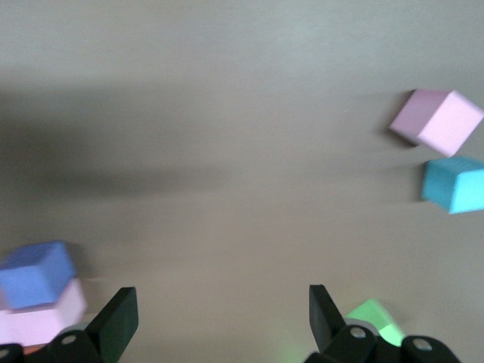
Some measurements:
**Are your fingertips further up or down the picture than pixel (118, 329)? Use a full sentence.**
The fingertips are further up in the picture.

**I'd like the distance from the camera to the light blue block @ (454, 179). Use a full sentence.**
From the lens, the light blue block @ (454, 179) is about 38.8 cm away.

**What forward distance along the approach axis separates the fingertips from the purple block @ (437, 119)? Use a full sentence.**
Only counting the approach direction, the purple block @ (437, 119) is forward of the fingertip plane by 19.3 cm.

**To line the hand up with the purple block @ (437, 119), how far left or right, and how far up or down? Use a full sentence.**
You point straight at the purple block @ (437, 119) after moving 24.3 cm right and 11.3 cm up.

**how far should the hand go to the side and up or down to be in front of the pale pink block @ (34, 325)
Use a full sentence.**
Lining the jaws up with the pale pink block @ (34, 325) requires a translation of 27.1 cm left and 16.0 cm down.

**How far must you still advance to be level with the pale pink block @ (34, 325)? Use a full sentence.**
Along the tool axis, the pale pink block @ (34, 325) sits beyond the tool tip by 21.5 cm.

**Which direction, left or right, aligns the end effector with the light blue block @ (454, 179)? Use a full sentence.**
In this image, the light blue block @ (454, 179) sits on the gripper's right.

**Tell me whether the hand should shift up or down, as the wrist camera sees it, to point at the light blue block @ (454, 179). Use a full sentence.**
To line up on the light blue block @ (454, 179), the camera view shows the gripper should go up.

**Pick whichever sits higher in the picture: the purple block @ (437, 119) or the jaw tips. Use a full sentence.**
The purple block @ (437, 119) is higher in the picture.

